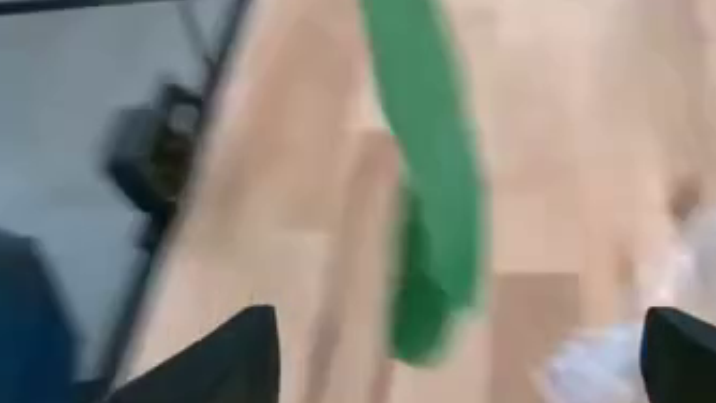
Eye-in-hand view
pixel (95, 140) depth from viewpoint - 1741 mm
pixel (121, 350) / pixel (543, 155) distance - 252 mm
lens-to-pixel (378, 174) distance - 403 mm
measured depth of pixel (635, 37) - 419 mm
